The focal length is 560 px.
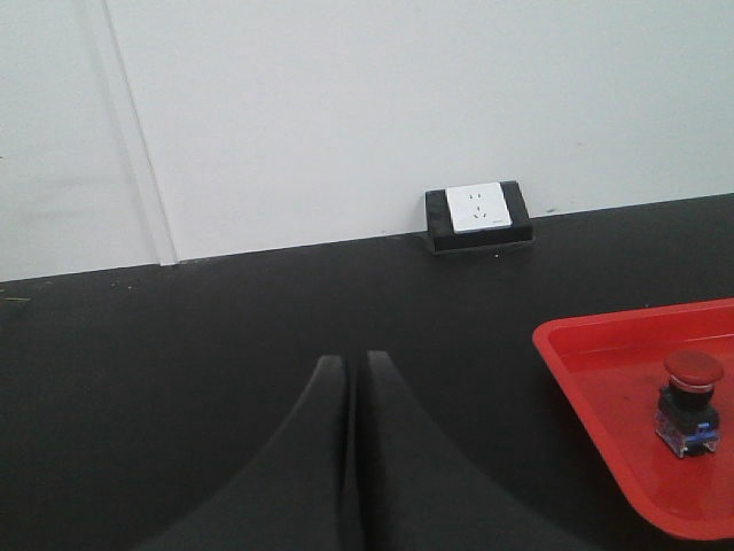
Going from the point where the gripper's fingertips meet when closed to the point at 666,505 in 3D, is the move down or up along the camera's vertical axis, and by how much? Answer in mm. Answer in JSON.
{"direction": "down", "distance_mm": 148}

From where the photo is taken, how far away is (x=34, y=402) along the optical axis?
0.621m

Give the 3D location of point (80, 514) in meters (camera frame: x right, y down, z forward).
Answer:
(-0.223, 0.216, 0.465)

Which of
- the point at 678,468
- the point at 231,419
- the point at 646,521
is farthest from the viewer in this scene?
the point at 231,419

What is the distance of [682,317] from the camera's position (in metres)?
0.566

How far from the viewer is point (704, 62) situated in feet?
2.753

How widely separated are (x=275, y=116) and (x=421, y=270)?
319mm

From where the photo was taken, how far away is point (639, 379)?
523 millimetres

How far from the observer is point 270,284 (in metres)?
0.823

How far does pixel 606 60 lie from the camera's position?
2.738 feet

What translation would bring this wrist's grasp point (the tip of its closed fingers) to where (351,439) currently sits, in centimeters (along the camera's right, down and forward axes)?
(-0.3, 13.6, 37.8)

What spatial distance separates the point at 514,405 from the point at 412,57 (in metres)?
0.527

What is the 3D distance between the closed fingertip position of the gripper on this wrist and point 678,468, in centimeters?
40.8

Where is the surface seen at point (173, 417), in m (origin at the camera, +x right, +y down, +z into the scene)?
(-0.179, 0.167, 0.565)

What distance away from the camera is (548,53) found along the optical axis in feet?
2.720

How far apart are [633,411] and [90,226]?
2.665ft

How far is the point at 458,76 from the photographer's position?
84.0 cm

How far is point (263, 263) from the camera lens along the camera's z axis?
35.19 inches

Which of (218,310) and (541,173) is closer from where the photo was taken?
(218,310)

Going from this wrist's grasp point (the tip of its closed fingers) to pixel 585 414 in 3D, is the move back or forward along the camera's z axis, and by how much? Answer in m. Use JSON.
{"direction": "forward", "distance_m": 0.324}

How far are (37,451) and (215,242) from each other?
1.479 ft

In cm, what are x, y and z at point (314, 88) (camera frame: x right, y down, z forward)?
(-5.9, -23.7, 84.3)

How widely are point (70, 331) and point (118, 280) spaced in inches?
5.85

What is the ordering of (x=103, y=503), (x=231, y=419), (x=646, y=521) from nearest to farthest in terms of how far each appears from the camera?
(x=646, y=521) → (x=103, y=503) → (x=231, y=419)

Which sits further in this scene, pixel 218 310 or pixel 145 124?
pixel 145 124

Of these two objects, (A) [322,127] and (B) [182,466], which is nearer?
(B) [182,466]

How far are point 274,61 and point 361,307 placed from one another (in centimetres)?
38.2
